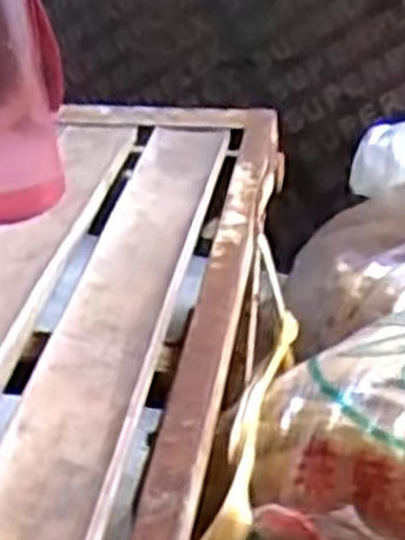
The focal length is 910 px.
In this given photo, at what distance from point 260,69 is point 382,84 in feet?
0.535

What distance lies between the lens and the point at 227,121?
0.720 m

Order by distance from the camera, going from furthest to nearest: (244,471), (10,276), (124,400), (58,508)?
1. (244,471)
2. (10,276)
3. (124,400)
4. (58,508)

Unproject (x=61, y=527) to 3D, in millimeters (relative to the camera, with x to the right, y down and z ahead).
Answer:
(-60, 111, 384)

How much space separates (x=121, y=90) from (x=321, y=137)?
318 mm

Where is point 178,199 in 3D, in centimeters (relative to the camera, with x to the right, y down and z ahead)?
(-1.7, -4.9, 63.4)

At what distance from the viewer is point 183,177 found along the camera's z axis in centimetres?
65.9

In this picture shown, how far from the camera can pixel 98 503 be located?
390mm

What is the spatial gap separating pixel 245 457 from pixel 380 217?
53.7 centimetres

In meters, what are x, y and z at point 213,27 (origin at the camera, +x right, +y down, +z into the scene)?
(0.015, -0.341, 1.298)

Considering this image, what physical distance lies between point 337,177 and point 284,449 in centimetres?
72.2

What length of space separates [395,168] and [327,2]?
0.355 m

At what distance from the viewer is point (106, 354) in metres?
0.481

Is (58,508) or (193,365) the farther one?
(193,365)

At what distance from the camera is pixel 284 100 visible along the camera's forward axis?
1262mm

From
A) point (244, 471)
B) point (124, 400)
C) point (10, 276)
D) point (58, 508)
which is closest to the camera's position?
point (58, 508)

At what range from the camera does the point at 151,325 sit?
1.643ft

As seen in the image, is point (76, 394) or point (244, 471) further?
point (244, 471)

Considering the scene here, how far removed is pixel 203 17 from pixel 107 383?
93.6 cm

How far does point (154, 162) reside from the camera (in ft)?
2.216

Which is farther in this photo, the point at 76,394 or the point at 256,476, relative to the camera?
the point at 256,476

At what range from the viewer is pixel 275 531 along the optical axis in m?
0.574

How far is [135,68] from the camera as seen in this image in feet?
4.460
